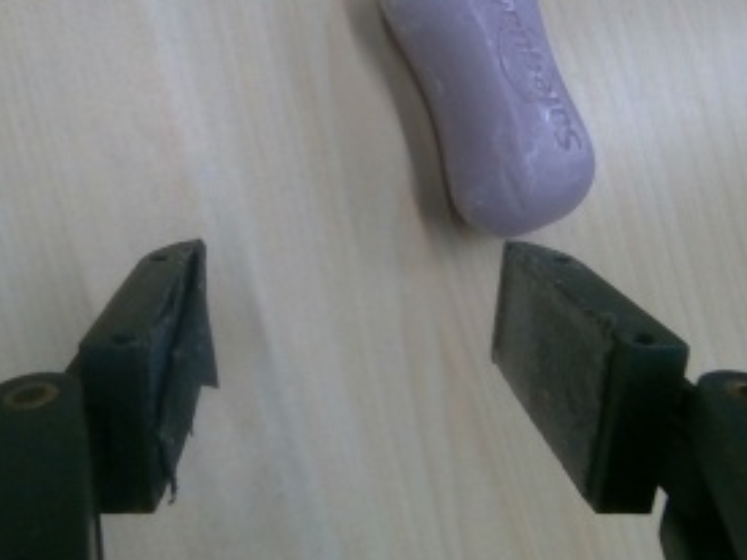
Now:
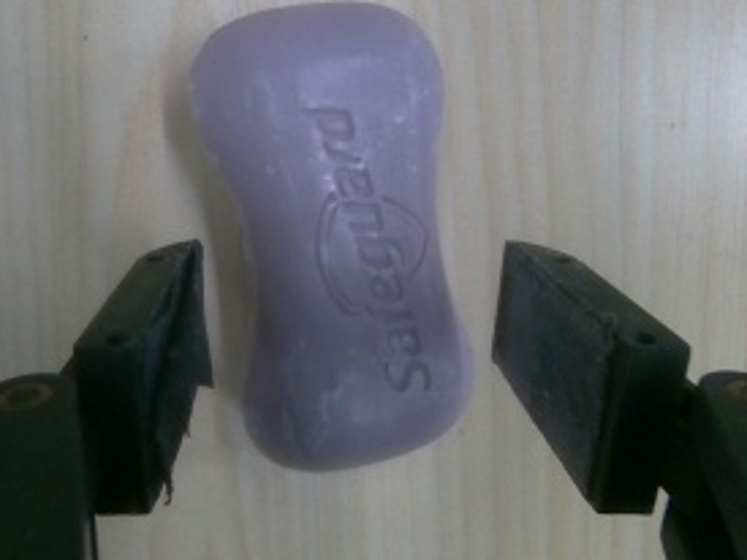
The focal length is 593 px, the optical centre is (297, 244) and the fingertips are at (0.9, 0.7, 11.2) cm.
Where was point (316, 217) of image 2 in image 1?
[496, 40]
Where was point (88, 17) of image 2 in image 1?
out of view
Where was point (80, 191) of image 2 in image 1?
[309, 79]
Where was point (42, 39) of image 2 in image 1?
out of view
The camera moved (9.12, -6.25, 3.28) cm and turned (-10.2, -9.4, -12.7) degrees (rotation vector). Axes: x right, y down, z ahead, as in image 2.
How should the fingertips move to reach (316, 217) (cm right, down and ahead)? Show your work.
In image 1: (496, 40)
Lens distortion: small
With the camera's turn undone = (496, 40) rotated by (10.2, 9.4, 12.7) degrees = (694, -39)
Shift in x = 694 - 316 = 378 px
Pixels from centre = 694 - 297 = 397 px
Depth = (focal length × move right - pixels from centre × move ahead) / shift = (593 × 9.12 - 397 × 3.28) / 378 = (5408.16 - 1302.16) / 378 = 4106 / 378 = 10.9 cm
Right of the camera = (x - centre x) × depth / focal length = (316 - 297) × 10.9 / 593 = 0.3 cm
Down from the camera = (y - centre y) × depth / focal length = (217 - 244) × 10.9 / 593 = -0.5 cm
Offset = (right, down, depth) - fingertips = (0.3, -0.5, 10.9) - (0.9, 0.7, 11.2) = (-0.6, -1.2, -0.3) cm
Between the fingers? maybe
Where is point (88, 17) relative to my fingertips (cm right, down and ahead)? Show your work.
In image 1: out of view, so can't triangulate
Estimated depth ≈ 12.3 cm
Right of the camera = (x - centre x) × depth / focal length = (88 - 297) × 12.3 / 593 = -4.3 cm
Down from the camera = (y - centre y) × depth / focal length = (17 - 244) × 12.3 / 593 = -4.7 cm
Offset = (right, down, depth) - fingertips = (-4.3, -4.7, 12.3) - (0.9, 0.7, 11.2) = (-5.2, -5.4, 1.1) cm
Between the fingers? no
